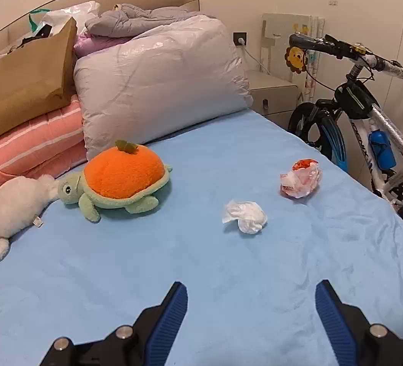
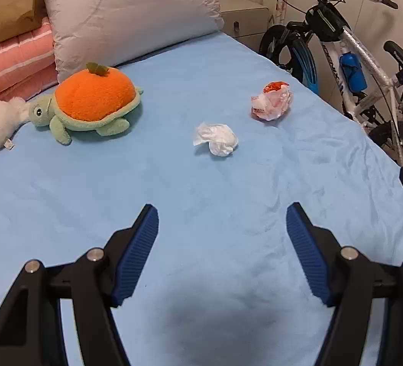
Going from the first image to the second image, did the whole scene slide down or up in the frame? Up.
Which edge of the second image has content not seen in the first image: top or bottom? Bottom.
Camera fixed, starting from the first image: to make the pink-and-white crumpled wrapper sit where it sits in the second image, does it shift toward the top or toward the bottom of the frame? Toward the top.
